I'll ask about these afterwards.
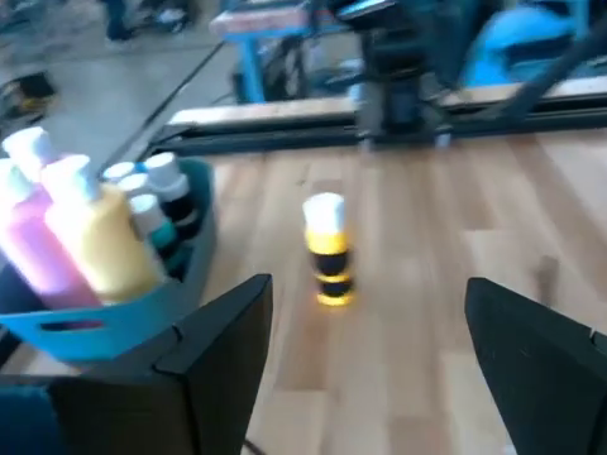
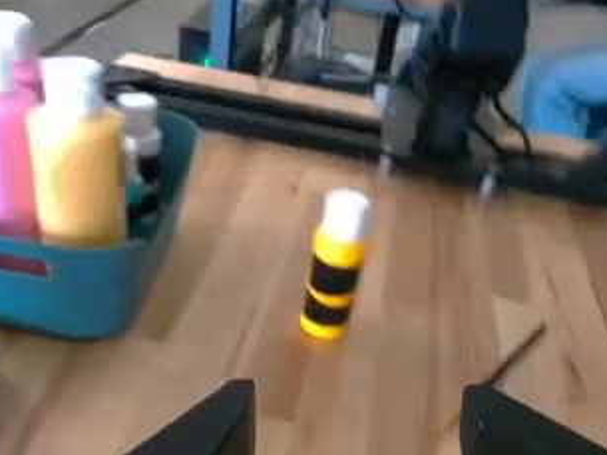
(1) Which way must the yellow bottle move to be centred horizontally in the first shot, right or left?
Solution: Right.
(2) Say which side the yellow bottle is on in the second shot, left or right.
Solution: Left.
